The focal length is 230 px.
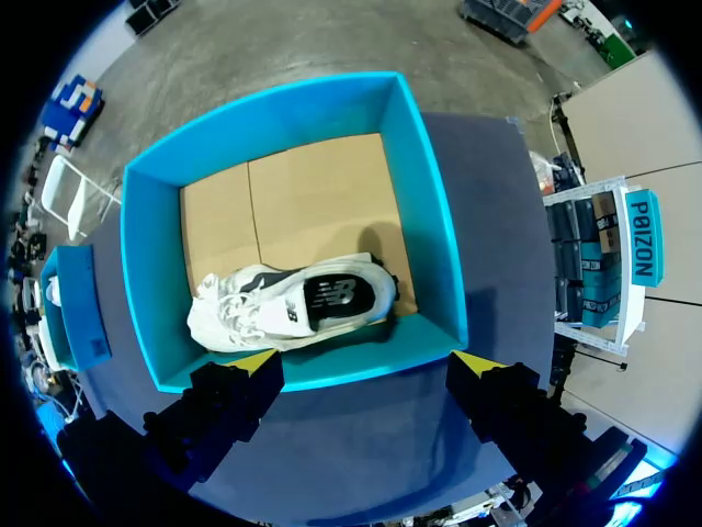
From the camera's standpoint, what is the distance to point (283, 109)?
206mm

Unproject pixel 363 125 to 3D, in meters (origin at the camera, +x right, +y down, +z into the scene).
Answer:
(-0.004, -0.209, 0.289)

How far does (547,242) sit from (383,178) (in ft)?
1.163

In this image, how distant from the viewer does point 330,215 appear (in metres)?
0.319

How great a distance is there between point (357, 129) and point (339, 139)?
0.033 m

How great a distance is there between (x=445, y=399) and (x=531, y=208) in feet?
1.290

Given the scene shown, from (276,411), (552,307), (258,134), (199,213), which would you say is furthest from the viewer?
(552,307)

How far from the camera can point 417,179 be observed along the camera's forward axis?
0.753 ft

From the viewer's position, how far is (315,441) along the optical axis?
33.2 cm

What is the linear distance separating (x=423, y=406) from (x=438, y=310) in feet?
0.707

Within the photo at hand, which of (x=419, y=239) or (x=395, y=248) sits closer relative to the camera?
(x=419, y=239)

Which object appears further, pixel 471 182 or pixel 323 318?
pixel 471 182

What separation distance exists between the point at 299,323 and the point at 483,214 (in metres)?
0.325

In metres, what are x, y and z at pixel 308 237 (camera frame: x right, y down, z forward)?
(-0.081, -0.046, 0.318)

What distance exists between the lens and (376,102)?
23.3 cm

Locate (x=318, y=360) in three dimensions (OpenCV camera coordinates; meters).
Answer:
(-0.052, 0.098, 0.233)

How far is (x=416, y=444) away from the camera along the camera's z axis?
0.349m

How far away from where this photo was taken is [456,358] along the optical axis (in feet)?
0.313

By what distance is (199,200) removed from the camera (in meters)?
0.294

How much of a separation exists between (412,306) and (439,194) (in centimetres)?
18.6

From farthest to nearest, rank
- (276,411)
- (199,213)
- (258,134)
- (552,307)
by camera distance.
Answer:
(552,307)
(276,411)
(199,213)
(258,134)

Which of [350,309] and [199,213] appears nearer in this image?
[350,309]

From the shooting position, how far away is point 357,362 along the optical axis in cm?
21.4
